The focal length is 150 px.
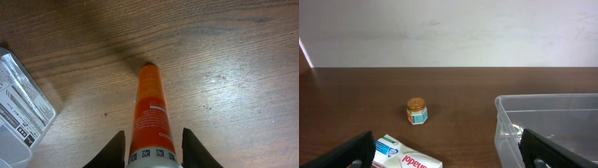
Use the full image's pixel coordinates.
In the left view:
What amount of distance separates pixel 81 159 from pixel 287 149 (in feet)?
1.218

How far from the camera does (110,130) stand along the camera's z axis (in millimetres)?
238

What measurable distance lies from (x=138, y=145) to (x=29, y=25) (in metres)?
0.175

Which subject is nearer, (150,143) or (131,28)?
(150,143)

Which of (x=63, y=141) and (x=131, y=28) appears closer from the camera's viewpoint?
(x=131, y=28)

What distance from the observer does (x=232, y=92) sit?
0.210 meters

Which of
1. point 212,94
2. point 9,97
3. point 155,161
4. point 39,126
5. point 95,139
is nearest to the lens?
point 155,161

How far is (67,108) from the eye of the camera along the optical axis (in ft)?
0.708

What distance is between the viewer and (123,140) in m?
0.089

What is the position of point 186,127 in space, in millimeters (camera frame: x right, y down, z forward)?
(61, 70, 239)

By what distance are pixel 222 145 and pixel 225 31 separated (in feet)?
0.640

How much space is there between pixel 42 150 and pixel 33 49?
182 mm

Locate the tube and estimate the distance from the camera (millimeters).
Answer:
(149, 100), 116 millimeters

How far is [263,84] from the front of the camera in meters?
0.206

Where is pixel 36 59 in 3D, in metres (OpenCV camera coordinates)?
(-0.134, -0.028, 0.180)

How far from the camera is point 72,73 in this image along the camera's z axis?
0.190m

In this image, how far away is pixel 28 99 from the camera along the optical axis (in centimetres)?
17.3

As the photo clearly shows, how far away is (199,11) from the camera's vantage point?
16.0cm
